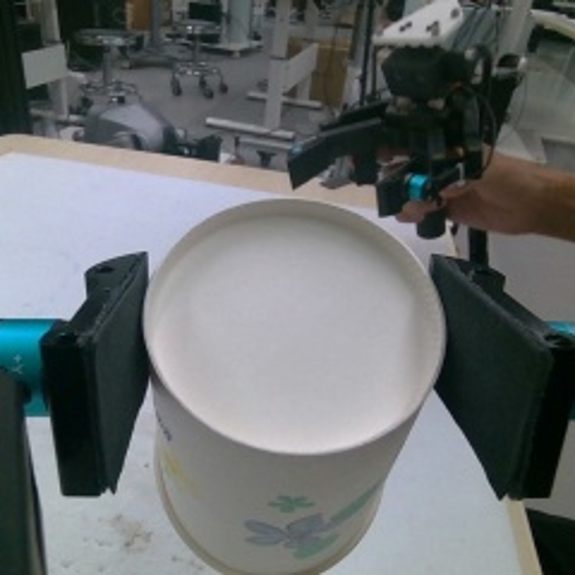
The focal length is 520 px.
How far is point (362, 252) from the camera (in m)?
0.096
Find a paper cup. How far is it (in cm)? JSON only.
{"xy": [295, 336], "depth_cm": 8.8}
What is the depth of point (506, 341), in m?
0.076
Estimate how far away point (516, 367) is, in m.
0.074
